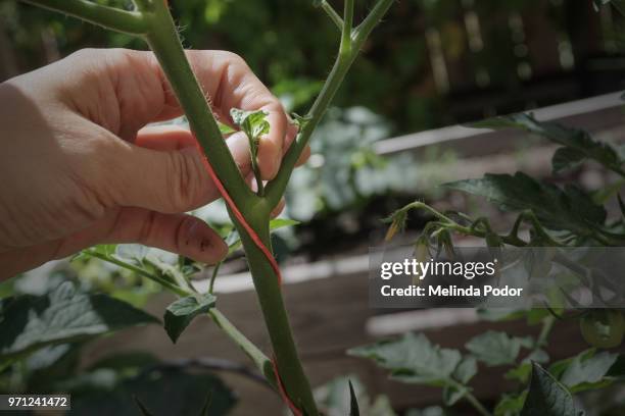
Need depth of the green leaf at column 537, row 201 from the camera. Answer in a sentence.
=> From the viewpoint of this photo, the green leaf at column 537, row 201 is 21.5 in away.
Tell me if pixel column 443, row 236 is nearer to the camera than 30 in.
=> Yes
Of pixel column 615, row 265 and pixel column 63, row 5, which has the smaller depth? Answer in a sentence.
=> In the comparison between pixel column 615, row 265 and pixel column 63, row 5, the closer to the camera is pixel column 63, row 5.
